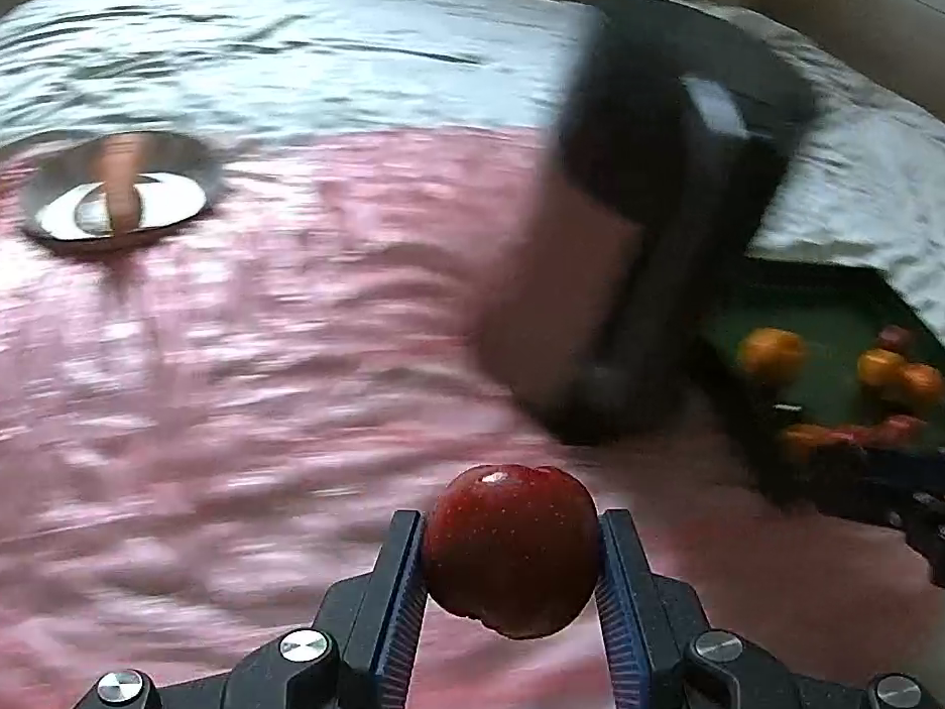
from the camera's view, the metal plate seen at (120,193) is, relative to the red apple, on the left.
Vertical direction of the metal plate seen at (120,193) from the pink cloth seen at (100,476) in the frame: up
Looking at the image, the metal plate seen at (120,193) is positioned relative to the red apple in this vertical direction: up.
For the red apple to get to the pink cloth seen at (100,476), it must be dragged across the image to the left.
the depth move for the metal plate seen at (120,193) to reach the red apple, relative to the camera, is closer
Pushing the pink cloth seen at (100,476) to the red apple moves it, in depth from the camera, closer
